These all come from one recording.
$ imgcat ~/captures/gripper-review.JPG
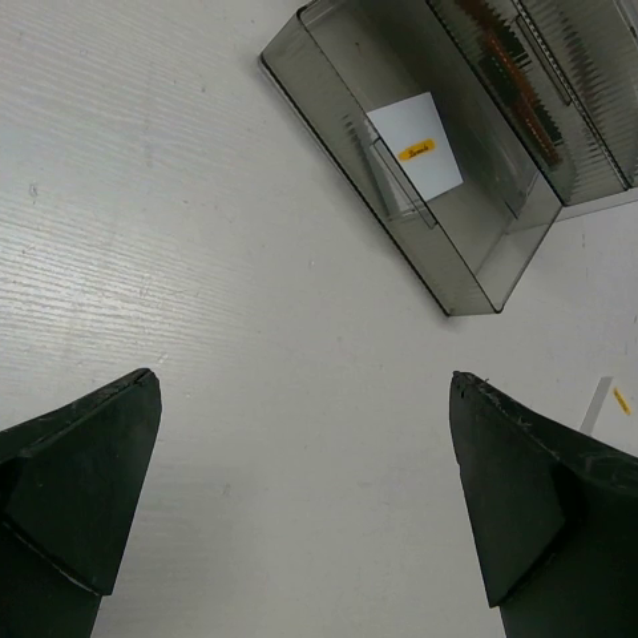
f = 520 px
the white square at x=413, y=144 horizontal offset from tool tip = right by 7 centimeters
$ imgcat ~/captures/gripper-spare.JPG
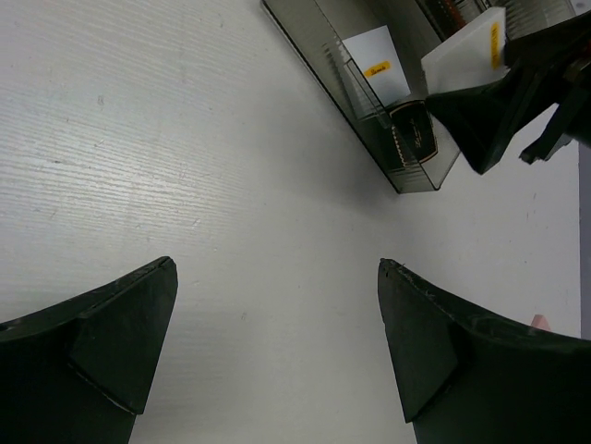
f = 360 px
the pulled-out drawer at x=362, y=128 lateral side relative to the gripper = right
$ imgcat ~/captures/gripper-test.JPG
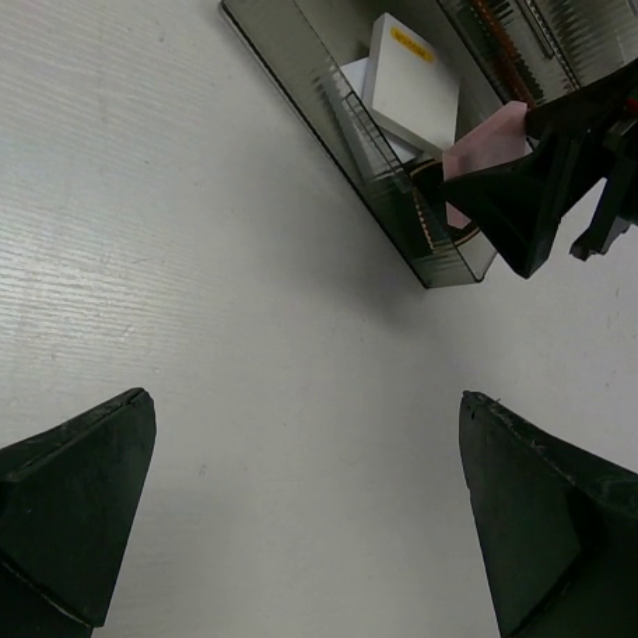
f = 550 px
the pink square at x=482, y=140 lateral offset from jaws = right by 10 centimeters
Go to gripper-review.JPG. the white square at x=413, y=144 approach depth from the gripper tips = 27 centimeters
